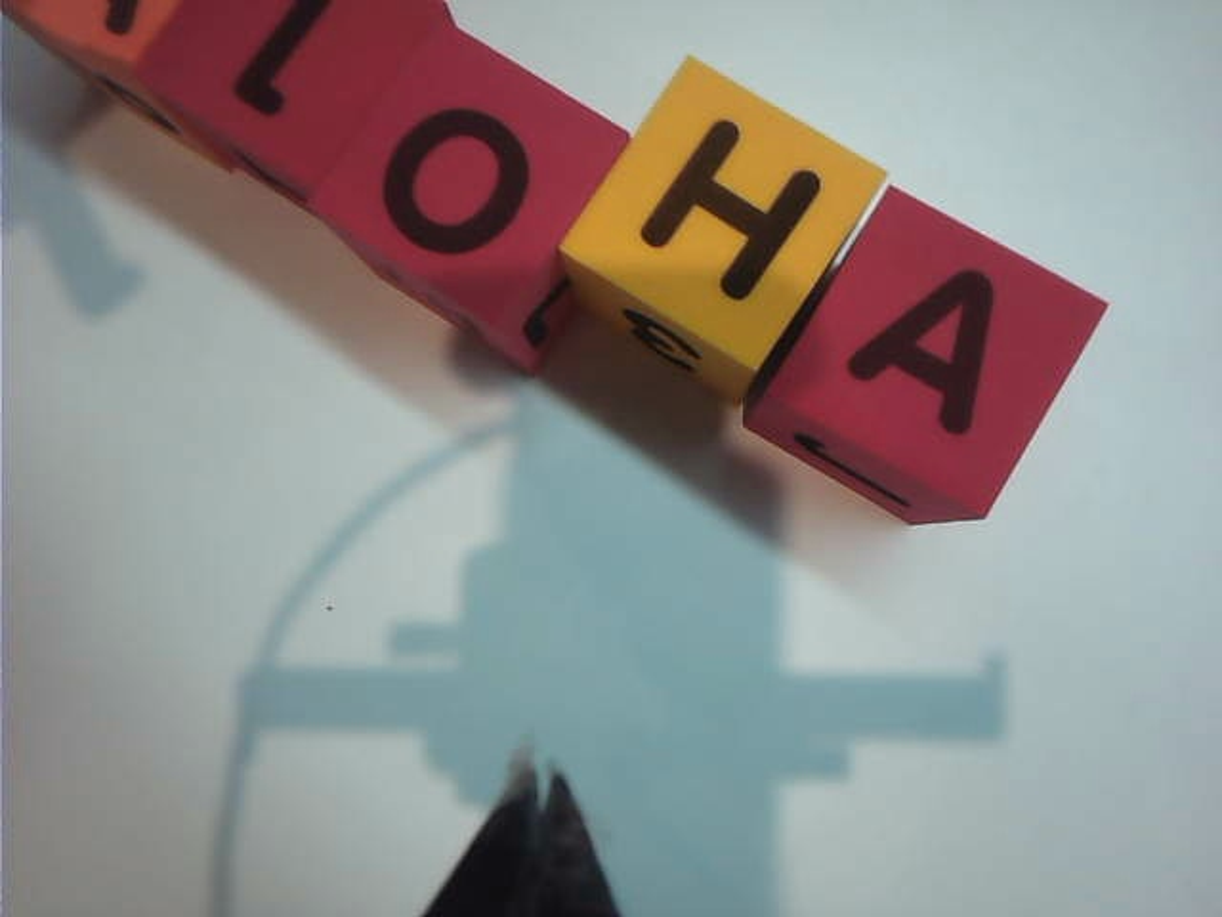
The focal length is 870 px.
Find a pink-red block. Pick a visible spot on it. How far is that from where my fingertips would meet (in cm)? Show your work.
Where the fingertips would meet: at (540, 793), depth ~ 9.6 cm
Pink-red block: at (472, 167), depth ~ 18.6 cm
Forward = object depth - fingertip depth = 18.6 - 9.6 = 9.0 cm
Right of the fingertips ~ -2.3 cm
Down from the fingertips ~ -9.9 cm
Distance = sqrt(forward**2 + right**2 + down**2) = sqrt(9.0**2 + (-2.3)**2 + (-9.9)**2) = 13.6 cm
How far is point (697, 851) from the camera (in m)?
0.216
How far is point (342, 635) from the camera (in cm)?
22.6
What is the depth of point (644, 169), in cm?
18.5
